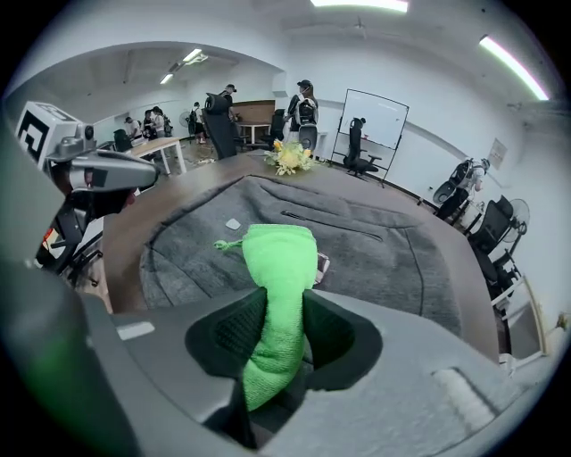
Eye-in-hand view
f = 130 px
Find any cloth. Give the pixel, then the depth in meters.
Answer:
<278, 269>, 0.097 m
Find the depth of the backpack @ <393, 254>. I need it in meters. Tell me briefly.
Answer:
0.158 m or so.
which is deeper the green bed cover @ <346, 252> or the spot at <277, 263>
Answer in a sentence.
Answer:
I can't see the green bed cover here.
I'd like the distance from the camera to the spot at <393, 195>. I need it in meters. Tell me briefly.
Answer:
Close to 0.459 m.
